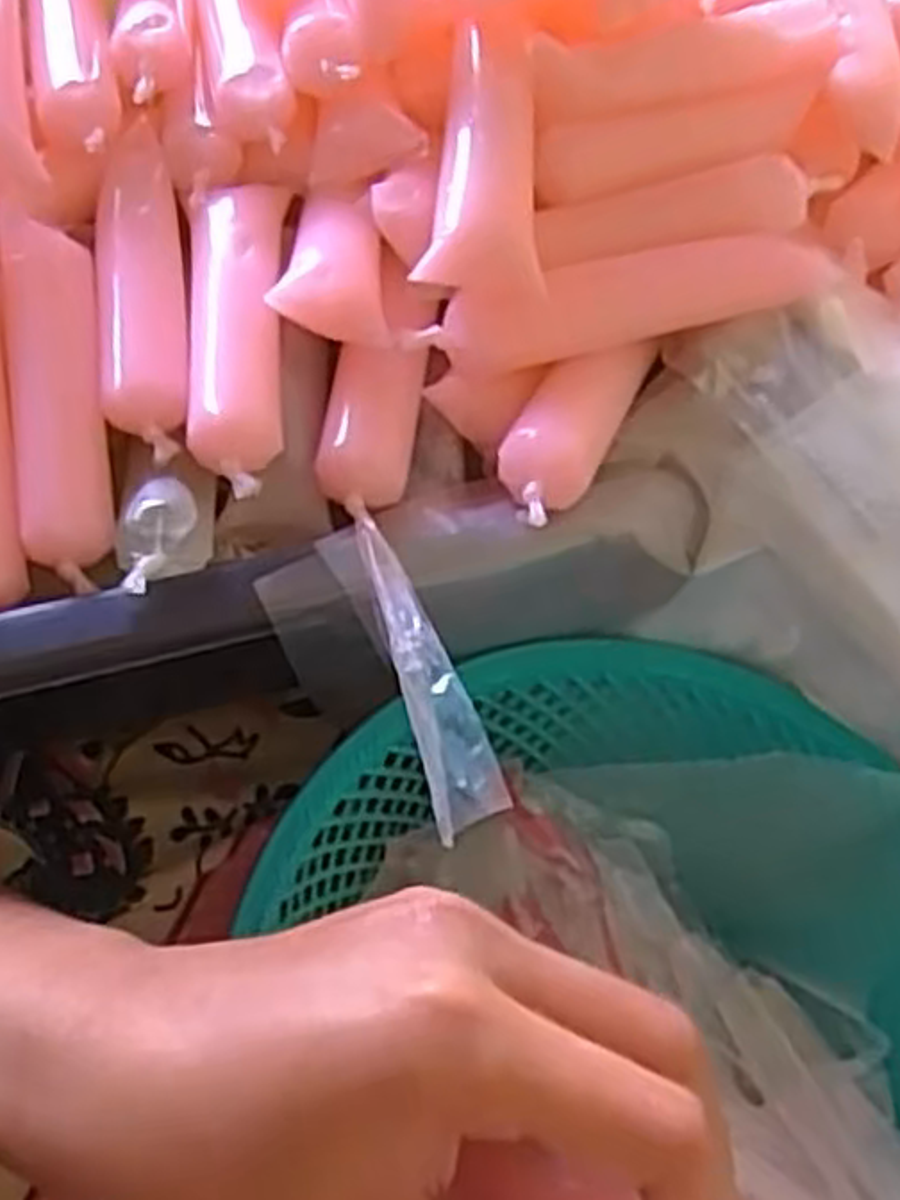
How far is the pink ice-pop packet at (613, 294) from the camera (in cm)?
35.4
